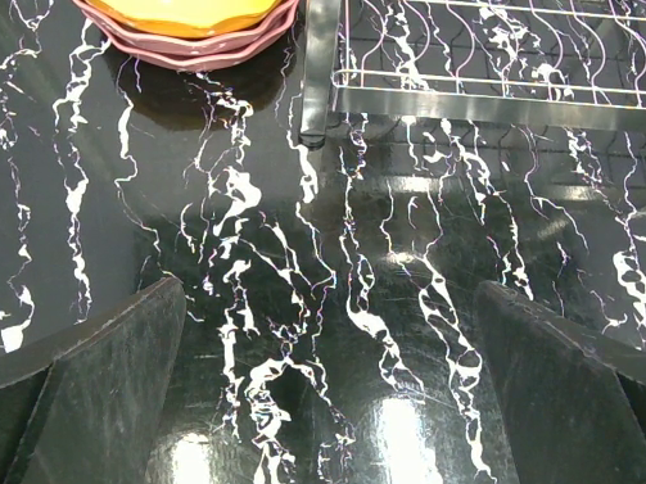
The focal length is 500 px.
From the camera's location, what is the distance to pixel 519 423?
116 mm

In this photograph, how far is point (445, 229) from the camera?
397mm

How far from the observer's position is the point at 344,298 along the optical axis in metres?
0.37

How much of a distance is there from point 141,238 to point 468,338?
0.25m

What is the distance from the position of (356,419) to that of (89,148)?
0.29 m

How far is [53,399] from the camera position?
8.1cm

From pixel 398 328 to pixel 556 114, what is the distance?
0.20 metres

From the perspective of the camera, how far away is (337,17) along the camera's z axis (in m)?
0.29

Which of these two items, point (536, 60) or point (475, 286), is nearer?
point (475, 286)

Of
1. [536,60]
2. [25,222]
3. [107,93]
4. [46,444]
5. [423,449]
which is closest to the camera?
[46,444]

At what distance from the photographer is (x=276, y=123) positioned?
0.42m

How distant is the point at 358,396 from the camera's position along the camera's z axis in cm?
34.9

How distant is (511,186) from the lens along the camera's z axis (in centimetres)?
41.4

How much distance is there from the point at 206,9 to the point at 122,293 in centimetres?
22.6

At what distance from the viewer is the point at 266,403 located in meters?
0.34

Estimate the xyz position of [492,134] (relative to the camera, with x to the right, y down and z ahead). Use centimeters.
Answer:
(14.9, -9.5, 43.1)

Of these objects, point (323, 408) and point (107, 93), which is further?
point (107, 93)

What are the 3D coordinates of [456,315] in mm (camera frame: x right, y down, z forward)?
(100, 55, 373)

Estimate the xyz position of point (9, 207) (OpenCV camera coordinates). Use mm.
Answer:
(-235, -26, 380)

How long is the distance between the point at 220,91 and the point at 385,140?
0.484ft

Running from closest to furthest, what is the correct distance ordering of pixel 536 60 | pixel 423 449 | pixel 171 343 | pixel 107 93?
pixel 171 343 → pixel 423 449 → pixel 107 93 → pixel 536 60

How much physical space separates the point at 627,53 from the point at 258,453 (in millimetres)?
492

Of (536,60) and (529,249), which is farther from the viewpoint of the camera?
(536,60)
